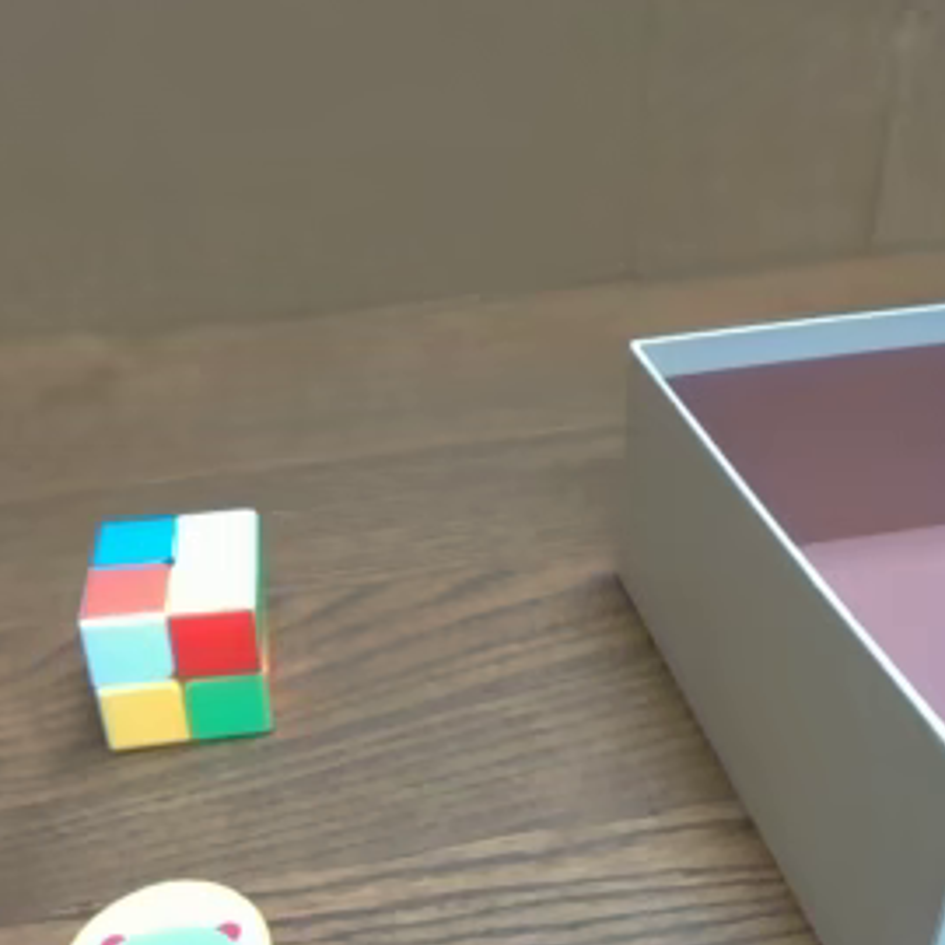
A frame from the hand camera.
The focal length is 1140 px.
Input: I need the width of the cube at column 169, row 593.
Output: approx. 0.050 metres
